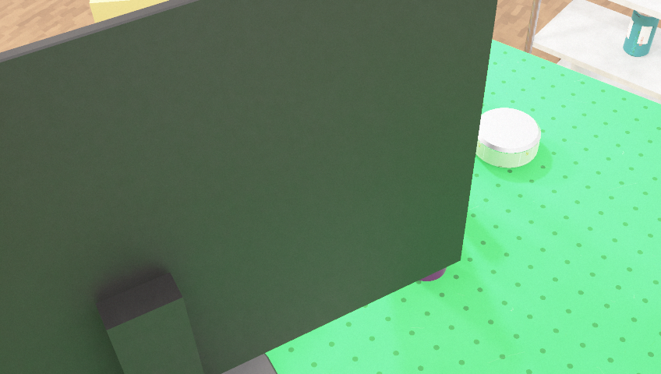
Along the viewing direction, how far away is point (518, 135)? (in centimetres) 101.3
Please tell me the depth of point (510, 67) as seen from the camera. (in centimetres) 116.4
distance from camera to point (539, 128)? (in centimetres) 102.5
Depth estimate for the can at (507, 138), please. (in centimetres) 101.1
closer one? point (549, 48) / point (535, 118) point (535, 118)
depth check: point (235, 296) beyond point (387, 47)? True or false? True
